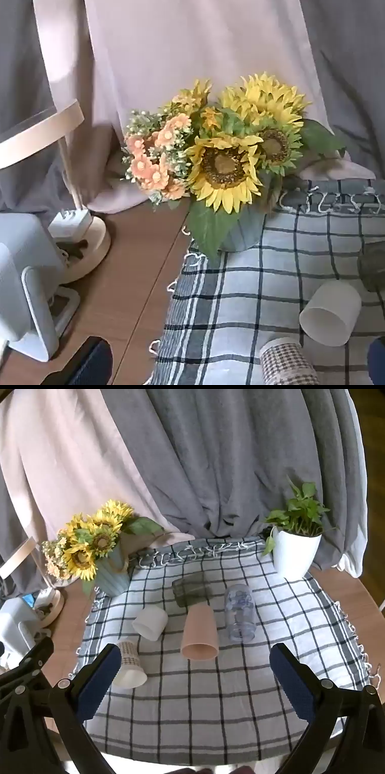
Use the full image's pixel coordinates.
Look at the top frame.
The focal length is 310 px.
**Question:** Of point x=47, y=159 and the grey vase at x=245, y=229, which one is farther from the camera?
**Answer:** That's point x=47, y=159.

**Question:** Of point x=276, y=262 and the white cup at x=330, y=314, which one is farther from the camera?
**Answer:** That's point x=276, y=262.

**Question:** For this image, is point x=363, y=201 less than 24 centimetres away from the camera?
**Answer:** No

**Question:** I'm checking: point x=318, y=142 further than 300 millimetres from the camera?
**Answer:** Yes

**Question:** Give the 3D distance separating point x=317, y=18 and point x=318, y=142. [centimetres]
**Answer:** Around 23.3 centimetres, point to point.

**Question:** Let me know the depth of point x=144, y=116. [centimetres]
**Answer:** That's 36.6 centimetres.

